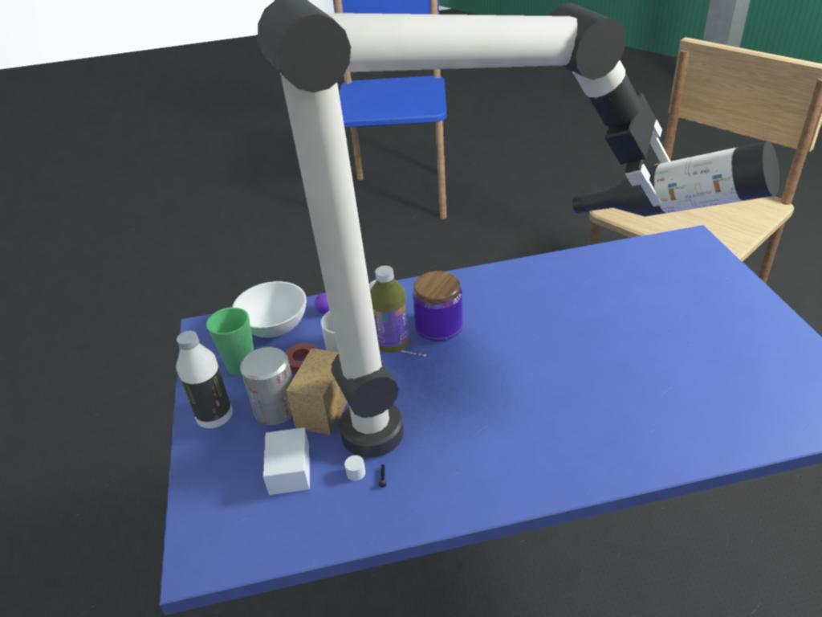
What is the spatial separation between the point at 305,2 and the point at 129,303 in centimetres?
214.5

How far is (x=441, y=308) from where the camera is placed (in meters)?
1.199

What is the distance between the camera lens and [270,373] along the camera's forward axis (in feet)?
3.462

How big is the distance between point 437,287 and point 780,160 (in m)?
2.578

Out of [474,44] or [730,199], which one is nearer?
[474,44]

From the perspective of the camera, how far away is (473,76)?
4158 millimetres

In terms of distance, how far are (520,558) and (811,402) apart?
83.8 cm

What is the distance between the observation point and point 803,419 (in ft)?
3.467

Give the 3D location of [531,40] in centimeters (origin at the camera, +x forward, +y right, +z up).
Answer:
(82.1, 14.2, 31.7)

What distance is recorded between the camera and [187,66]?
15.264ft

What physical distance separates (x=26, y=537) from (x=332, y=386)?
1.260 meters

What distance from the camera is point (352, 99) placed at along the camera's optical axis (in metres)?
2.815

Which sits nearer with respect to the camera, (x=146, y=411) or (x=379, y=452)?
(x=379, y=452)

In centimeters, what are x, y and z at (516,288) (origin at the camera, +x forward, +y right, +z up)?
(135.8, 20.7, 3.8)

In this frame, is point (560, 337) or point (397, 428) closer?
point (397, 428)

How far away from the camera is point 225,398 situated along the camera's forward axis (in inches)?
44.07

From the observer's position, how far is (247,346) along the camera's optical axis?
3.899 ft
